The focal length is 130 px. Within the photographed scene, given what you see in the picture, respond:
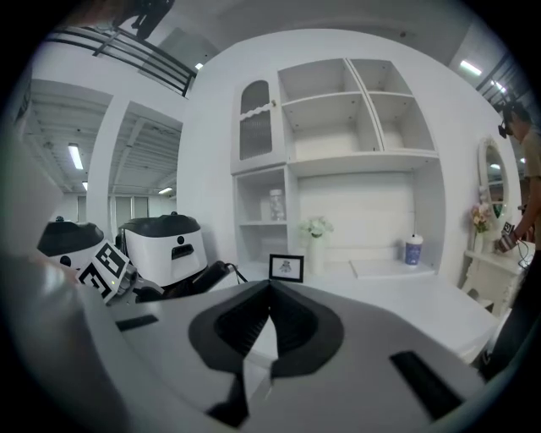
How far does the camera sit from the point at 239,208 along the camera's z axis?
2.108 ft

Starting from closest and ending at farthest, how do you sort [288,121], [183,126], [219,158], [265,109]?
[265,109], [288,121], [219,158], [183,126]

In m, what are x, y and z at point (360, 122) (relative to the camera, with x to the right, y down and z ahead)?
(0.458, -0.496, 0.493)

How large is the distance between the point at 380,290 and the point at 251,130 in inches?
34.98

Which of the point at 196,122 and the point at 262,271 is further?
the point at 196,122

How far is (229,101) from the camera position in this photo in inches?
36.77

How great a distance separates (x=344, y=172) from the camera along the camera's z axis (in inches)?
24.94

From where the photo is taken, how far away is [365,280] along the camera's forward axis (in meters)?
0.424

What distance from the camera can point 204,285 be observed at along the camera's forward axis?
0.187 m

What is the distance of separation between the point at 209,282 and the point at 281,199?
0.477 m

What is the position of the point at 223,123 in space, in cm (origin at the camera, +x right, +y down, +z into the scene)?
(-44.6, -84.8, 96.3)

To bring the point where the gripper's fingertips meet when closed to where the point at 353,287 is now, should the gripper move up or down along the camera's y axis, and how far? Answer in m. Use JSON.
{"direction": "down", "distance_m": 0.212}

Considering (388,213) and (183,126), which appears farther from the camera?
(183,126)

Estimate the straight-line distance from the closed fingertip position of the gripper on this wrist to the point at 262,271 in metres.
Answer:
0.552

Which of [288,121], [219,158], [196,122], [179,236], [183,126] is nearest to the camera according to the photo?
[288,121]

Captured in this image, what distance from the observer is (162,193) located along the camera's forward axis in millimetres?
4718

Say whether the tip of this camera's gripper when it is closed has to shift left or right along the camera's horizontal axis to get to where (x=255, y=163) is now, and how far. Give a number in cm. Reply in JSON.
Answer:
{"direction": "left", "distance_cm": 7.2}

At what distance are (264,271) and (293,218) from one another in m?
0.300

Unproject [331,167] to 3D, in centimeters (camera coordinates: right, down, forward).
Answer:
(28.8, -24.1, 56.6)

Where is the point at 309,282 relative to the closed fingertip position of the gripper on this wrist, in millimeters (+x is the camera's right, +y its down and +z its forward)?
(159, 217, 372)

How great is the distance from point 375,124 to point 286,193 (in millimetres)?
482

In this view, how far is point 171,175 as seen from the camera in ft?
11.643

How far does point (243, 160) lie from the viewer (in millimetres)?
589

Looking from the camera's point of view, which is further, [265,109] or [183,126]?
[183,126]

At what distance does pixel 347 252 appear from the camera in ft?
2.107

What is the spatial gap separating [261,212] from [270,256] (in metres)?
0.377

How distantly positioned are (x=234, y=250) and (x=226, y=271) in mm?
829
